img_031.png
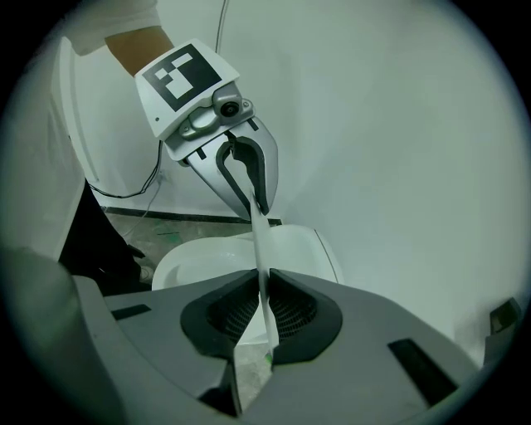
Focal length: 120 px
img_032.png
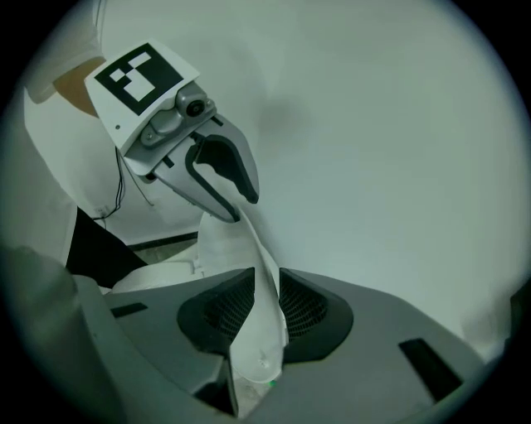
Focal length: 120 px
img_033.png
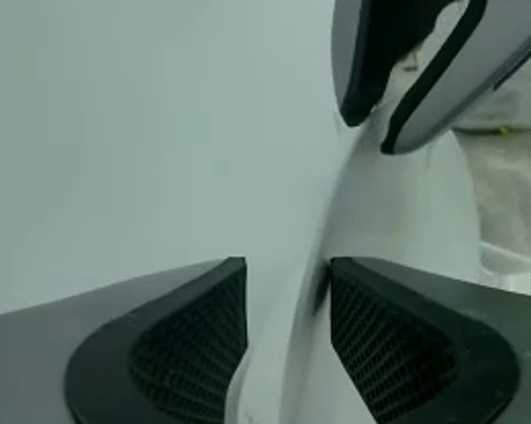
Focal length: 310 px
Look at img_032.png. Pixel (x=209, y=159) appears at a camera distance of 151 mm.
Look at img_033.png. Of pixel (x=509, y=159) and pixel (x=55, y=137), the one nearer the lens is pixel (x=55, y=137).
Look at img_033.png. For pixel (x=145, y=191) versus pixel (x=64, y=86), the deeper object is pixel (x=145, y=191).
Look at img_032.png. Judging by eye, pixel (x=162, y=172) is 89 mm from the camera.
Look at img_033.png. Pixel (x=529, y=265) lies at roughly 400 mm from the camera.
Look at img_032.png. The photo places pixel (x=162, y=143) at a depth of 82 mm.
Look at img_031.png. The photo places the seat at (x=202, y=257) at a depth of 424 mm.
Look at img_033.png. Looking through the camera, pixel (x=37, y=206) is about 285 mm away.
